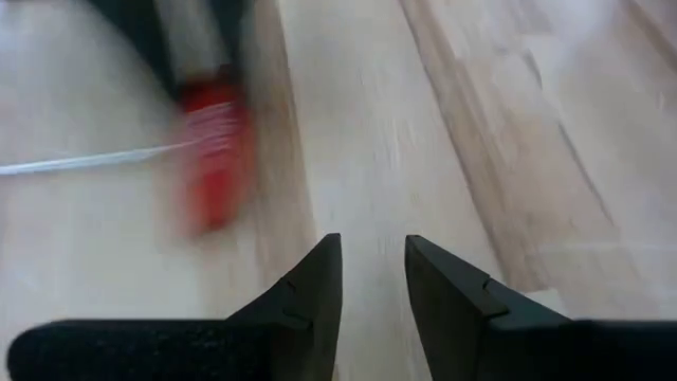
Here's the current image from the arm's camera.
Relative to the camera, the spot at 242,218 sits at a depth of 13.6 cm.
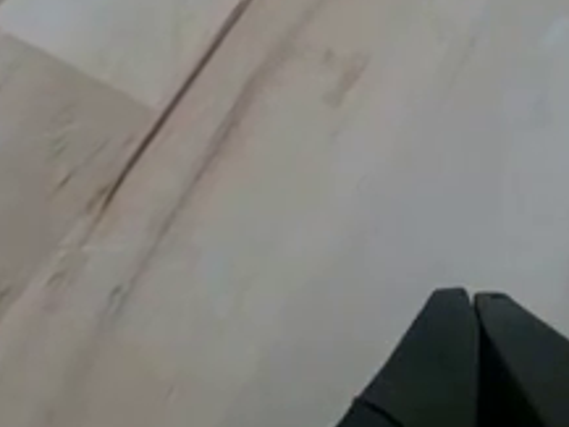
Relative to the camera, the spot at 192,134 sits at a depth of 16.5 cm.
